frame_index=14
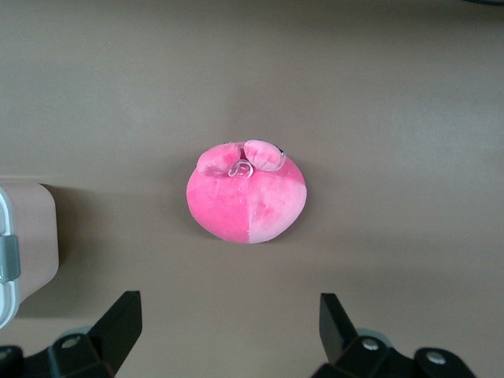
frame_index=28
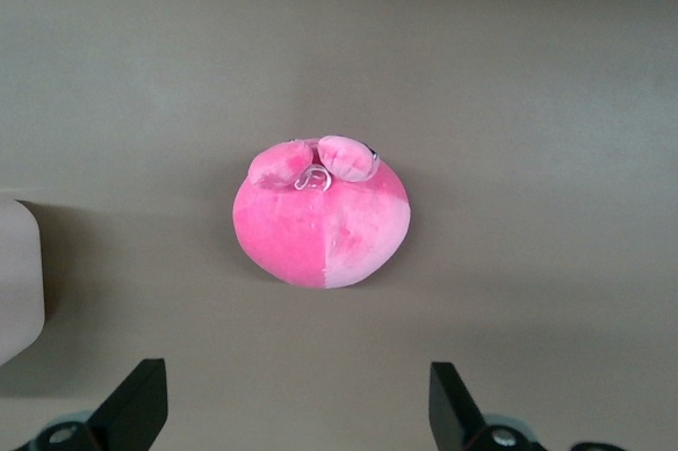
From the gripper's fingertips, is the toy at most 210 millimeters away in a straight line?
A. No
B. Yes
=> A
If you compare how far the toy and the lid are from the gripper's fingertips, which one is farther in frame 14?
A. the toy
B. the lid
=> B
